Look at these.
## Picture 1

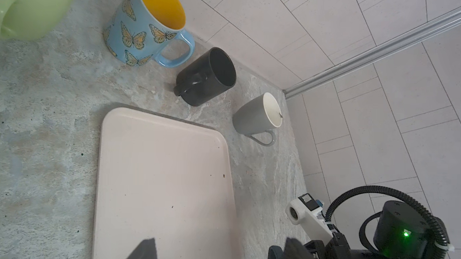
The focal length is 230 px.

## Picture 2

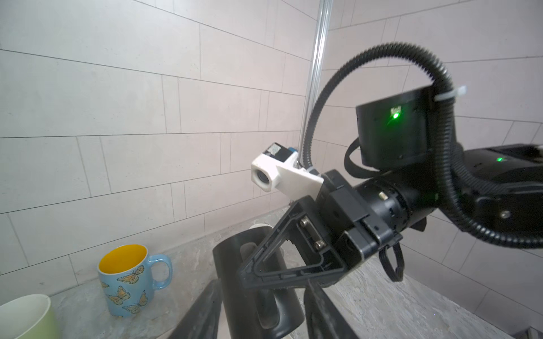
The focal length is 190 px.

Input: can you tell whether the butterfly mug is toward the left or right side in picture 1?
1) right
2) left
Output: 2
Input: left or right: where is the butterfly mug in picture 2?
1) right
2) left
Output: 2
